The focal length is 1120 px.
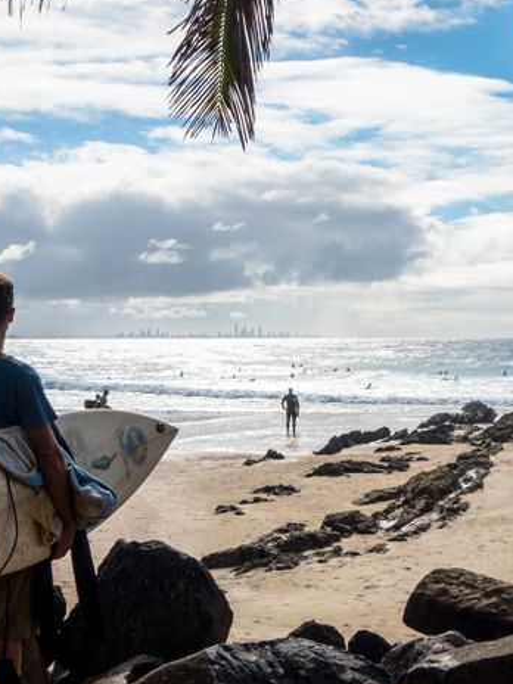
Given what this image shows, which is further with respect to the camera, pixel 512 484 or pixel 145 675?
pixel 512 484

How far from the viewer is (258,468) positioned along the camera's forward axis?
25.8m

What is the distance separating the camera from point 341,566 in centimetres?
1321

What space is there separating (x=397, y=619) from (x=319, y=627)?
239 cm

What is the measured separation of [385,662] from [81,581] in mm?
2595

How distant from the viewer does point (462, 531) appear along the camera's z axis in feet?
48.3

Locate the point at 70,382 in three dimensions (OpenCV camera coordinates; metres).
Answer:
(-11.01, 2.30, 68.05)

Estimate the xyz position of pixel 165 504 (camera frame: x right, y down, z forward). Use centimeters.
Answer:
(-158, 286, 2038)

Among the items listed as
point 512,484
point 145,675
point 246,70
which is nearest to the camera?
point 145,675

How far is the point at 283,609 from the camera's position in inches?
418

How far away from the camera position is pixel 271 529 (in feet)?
54.9

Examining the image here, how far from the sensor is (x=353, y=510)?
57.7 feet

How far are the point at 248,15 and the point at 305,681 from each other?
4.18 m

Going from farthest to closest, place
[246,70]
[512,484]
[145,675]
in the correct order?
[512,484] > [246,70] > [145,675]

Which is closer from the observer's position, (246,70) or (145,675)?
(145,675)

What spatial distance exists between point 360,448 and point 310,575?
16639mm

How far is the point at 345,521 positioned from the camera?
16271 millimetres

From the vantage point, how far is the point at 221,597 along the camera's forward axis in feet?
27.1

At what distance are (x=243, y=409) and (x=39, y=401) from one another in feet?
144

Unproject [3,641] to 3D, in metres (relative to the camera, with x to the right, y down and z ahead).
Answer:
(-0.97, 1.15, 4.55)

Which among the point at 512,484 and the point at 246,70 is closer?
the point at 246,70

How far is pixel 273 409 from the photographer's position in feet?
159

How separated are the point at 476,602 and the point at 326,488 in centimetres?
1353
